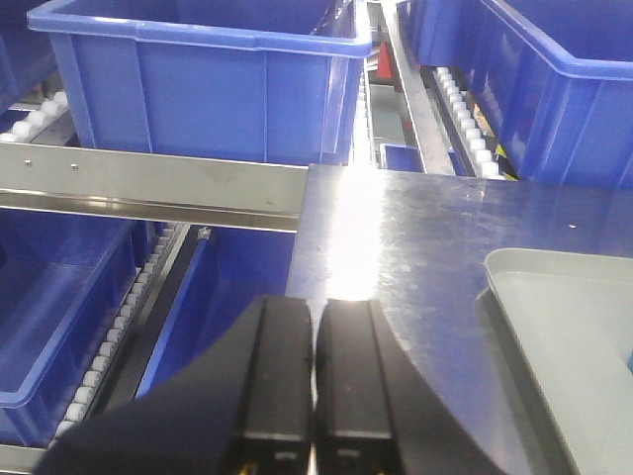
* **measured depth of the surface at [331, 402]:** 8.0 cm
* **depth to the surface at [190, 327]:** 93.4 cm
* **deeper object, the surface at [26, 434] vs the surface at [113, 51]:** the surface at [26, 434]
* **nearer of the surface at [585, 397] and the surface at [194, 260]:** the surface at [585, 397]
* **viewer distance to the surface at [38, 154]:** 58.0 cm
